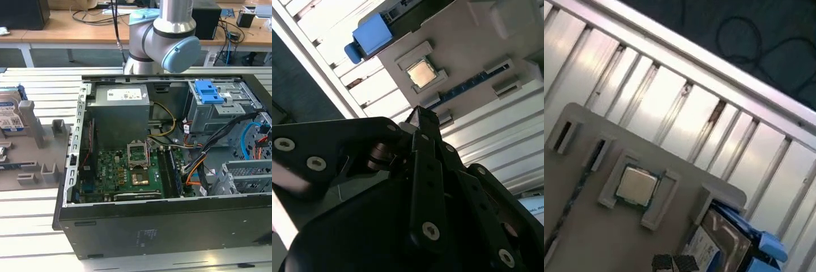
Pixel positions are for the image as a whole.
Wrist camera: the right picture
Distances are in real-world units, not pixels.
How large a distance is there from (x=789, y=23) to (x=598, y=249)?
114.6 centimetres

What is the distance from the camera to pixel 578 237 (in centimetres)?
35.2

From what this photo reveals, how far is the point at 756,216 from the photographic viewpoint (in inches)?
15.13

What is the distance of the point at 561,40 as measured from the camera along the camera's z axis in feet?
1.19

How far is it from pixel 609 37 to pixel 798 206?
267mm

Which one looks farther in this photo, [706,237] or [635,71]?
[635,71]

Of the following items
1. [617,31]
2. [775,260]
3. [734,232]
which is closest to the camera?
[775,260]

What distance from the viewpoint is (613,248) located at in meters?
0.36

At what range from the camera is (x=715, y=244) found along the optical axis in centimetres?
27.3

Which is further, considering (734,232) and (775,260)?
(734,232)

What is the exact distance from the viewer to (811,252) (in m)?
0.39

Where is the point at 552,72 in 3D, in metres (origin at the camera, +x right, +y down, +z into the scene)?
(-0.132, -0.066, 0.360)

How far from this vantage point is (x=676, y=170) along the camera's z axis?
1.200 feet

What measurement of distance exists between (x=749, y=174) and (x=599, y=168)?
155mm

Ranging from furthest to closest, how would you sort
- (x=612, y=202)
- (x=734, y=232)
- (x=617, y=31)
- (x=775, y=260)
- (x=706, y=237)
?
(x=617, y=31) → (x=612, y=202) → (x=706, y=237) → (x=734, y=232) → (x=775, y=260)

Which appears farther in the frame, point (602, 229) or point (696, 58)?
point (696, 58)

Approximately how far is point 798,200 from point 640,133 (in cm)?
18.3

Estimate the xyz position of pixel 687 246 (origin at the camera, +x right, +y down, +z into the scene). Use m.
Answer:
(0.007, 0.103, 0.335)

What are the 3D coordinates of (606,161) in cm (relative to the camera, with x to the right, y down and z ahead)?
(-7.4, 2.6, 35.4)

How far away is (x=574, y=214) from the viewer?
0.35 metres

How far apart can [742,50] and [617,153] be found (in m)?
0.99

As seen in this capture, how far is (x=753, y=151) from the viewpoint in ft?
1.26

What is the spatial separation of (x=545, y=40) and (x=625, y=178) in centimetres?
16.6
